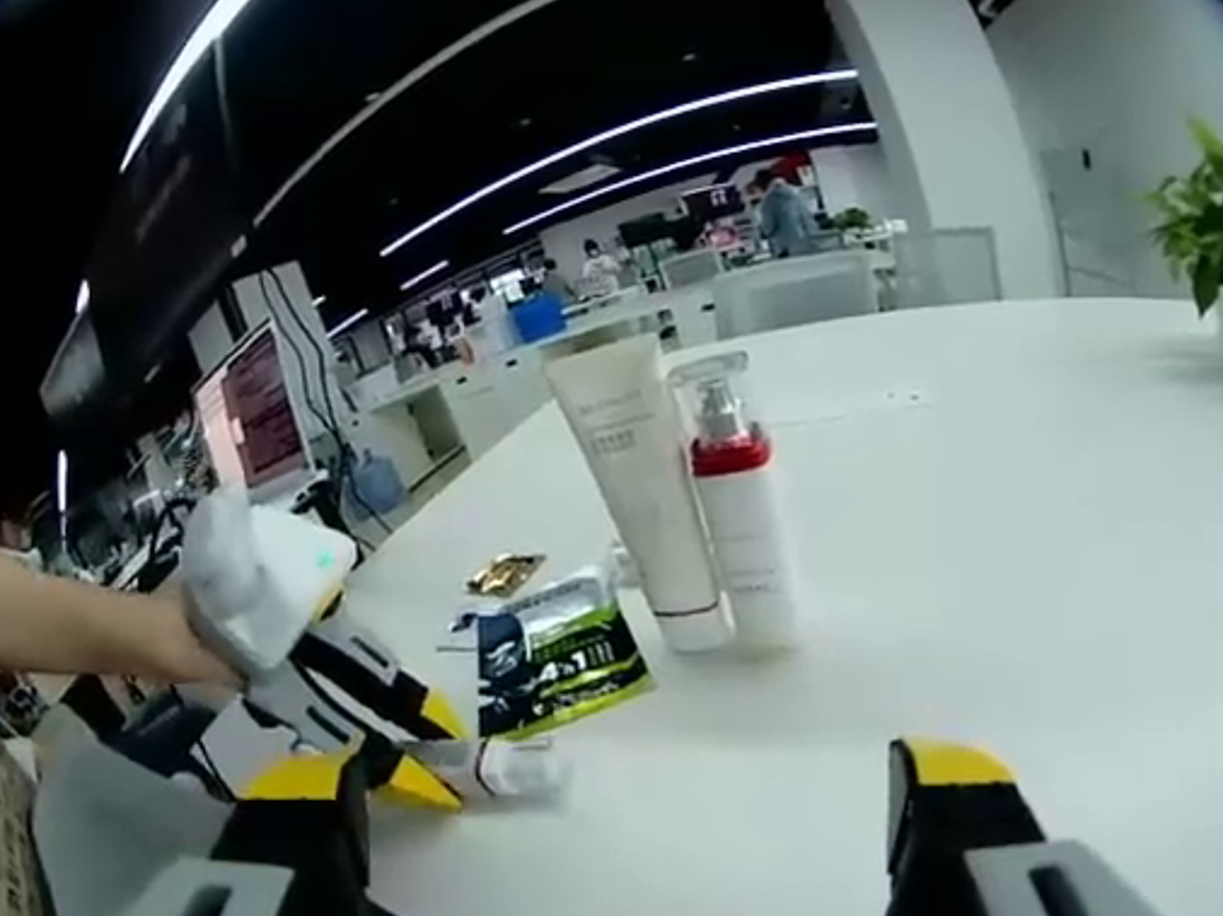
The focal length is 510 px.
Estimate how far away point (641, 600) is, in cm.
36.9
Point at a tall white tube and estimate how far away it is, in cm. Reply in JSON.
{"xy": [612, 395], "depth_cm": 23.7}
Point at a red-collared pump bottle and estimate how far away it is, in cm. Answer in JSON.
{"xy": [731, 443], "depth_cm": 22.6}
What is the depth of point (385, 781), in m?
0.22
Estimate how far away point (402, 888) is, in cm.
20.4
